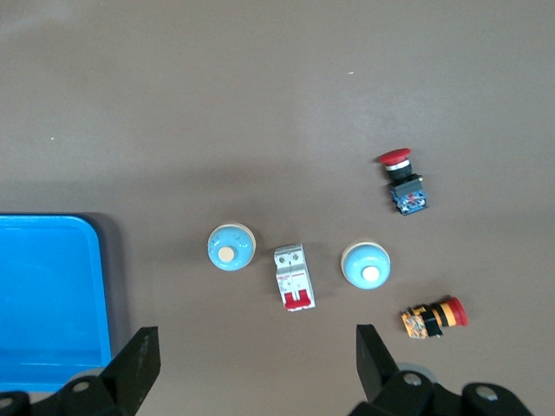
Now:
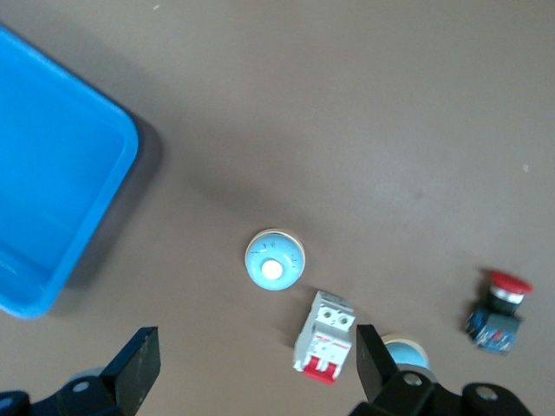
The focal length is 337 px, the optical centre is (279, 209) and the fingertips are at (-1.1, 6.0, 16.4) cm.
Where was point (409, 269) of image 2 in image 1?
[326, 192]
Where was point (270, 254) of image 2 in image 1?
[220, 244]
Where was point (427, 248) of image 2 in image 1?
[328, 170]
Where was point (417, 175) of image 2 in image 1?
[285, 127]
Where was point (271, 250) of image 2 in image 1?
[219, 241]
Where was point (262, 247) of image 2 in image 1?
[212, 243]
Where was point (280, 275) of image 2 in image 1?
[234, 254]
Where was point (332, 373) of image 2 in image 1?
[307, 296]
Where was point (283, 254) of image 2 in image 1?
[228, 239]
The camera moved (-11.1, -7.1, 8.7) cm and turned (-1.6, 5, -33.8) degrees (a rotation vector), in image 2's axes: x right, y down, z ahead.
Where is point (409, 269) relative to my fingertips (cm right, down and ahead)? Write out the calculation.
Same point in image 1: (326, 192)
Lens distortion: small
With the camera's turn undone = (326, 192) rotated by (1.6, -5, 33.8) degrees = (302, 204)
Shift in x = 302 - 409 = -107 px
Pixels from centre = 302 - 279 = 23 px
Depth = (focal length * move right - pixels from centre * move ahead) / shift = (337 * (-11.1) - 23 * 8.7) / (-107) = (-3740.7 - 200.1) / (-107) = -3940.8 / (-107) = 36.8 cm
Right of the camera = (x - centre x) * depth / focal length = (409 - 279) * 36.8 / 337 = 14.2 cm
Down from the camera = (y - centre y) * depth / focal length = (269 - 209) * 36.8 / 337 = 6.6 cm
From the fingertips = (right, down, depth) - fingertips = (14.2, 6.6, 36.8) - (-1.1, 6.0, 16.4) = (15.3, 0.6, 20.4) cm
Between the fingers? no
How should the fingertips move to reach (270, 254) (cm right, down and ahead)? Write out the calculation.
Same point in image 1: (220, 244)
Lens distortion: small
With the camera's turn undone = (220, 244) rotated by (1.6, -5, 33.8) degrees = (184, 188)
Shift in x = 184 - 270 = -86 px
Pixels from centre = 184 - 279 = -95 px
Depth = (focal length * move right - pixels from centre * move ahead) / shift = (337 * (-11.1) - (-95) * 8.7) / (-86) = (-3740.7 - (-826.5)) / (-86) = -2914.2 / (-86) = 33.9 cm
Right of the camera = (x - centre x) * depth / focal length = (270 - 279) * 33.9 / 337 = -0.9 cm
Down from the camera = (y - centre y) * depth / focal length = (254 - 209) * 33.9 / 337 = 4.5 cm
From the fingertips = (right, down, depth) - fingertips = (-0.9, 4.5, 33.9) - (-1.1, 6.0, 16.4) = (0.2, -1.5, 17.5) cm
Between the fingers? no
